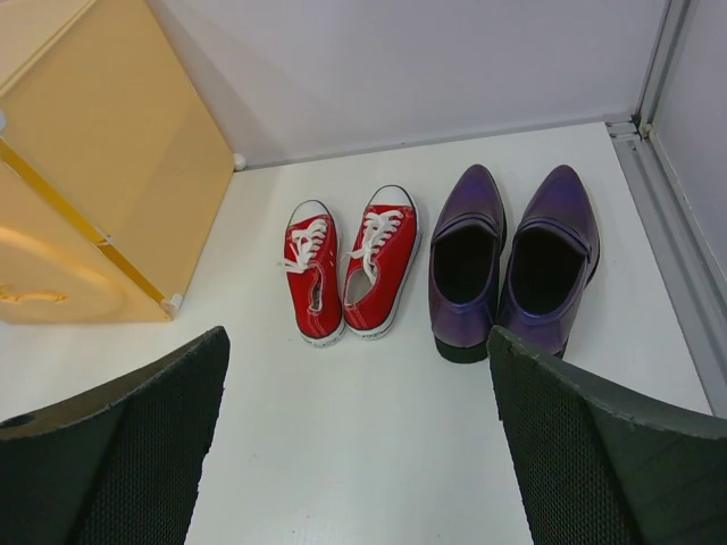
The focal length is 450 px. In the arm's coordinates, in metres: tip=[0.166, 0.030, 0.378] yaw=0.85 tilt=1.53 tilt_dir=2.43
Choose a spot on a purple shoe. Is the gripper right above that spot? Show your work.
Purple shoe: at (470, 232)
Spot straight below the gripper: (456, 519)
Gap right in the picture ≈ 0.066 m
Gap up in the picture ≈ 0.286 m
Picture right, in the arm's axes = (cos(yaw), sin(yaw)) = (cos(0.85), sin(0.85)) = (0.660, 0.751)
Picture up, in the arm's axes = (-sin(yaw), cos(yaw)) = (-0.751, 0.660)
Move = gap right × picture right + gap up × picture up = 0.066 × (0.660, 0.751) + 0.286 × (-0.751, 0.660) = (-0.171, 0.238) m
Goal = tip + move = (0.166, 0.030) + (-0.171, 0.238) = (-0.005, 0.268) m
Length of the move = √((-0.171)² + 0.238²) = 0.293 m
Lined up (within 0.02 m)? 0.293 ≥ 0.02, so no
